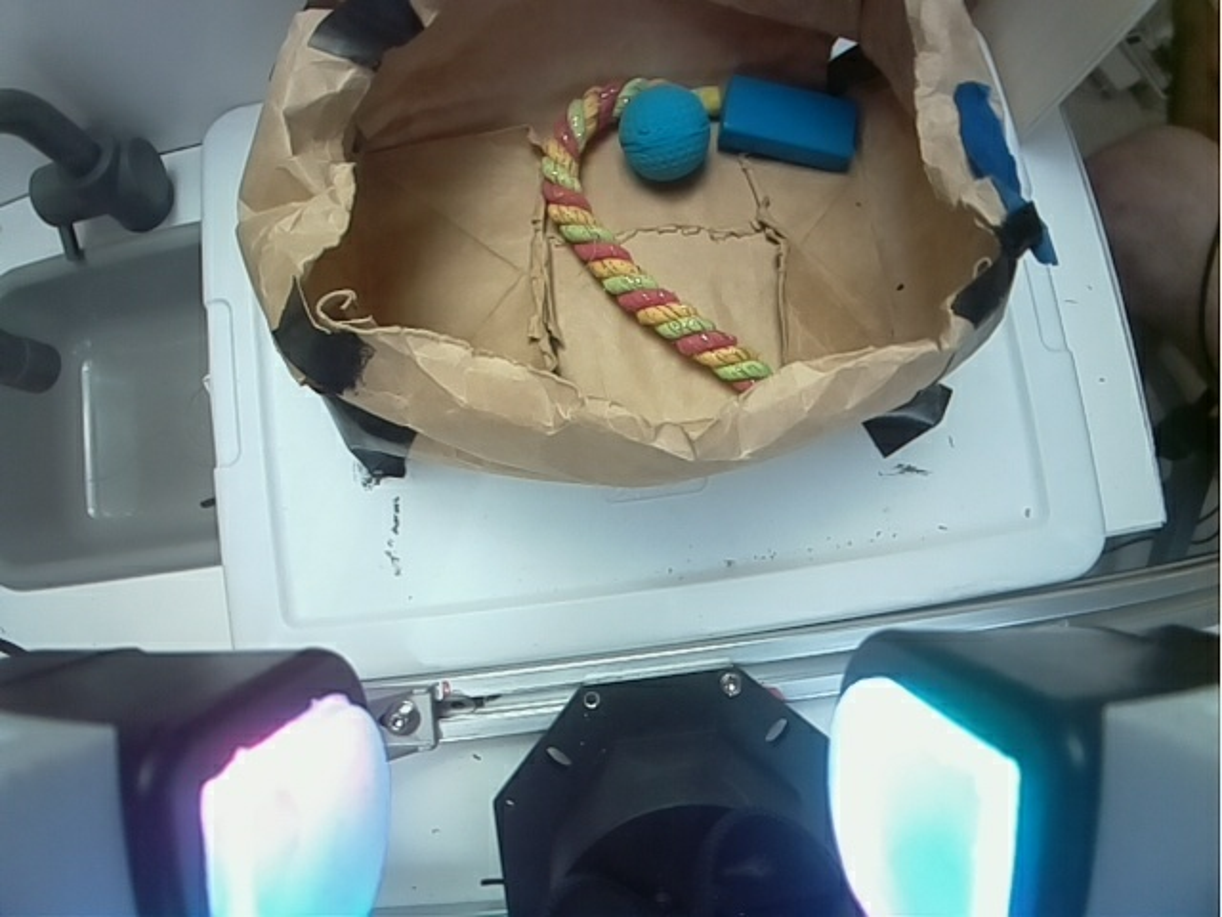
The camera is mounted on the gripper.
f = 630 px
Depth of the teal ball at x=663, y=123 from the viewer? 260 mm
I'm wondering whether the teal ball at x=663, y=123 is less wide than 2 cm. no
